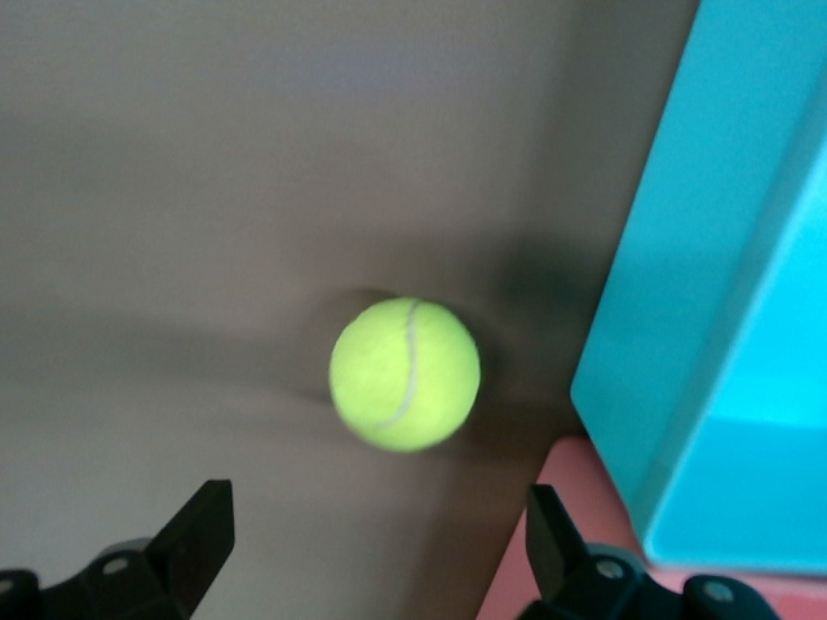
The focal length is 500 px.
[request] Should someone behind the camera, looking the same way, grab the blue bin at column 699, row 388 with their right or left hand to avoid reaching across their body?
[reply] Right.
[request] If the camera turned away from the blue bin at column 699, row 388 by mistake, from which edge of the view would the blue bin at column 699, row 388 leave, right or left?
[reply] Right.
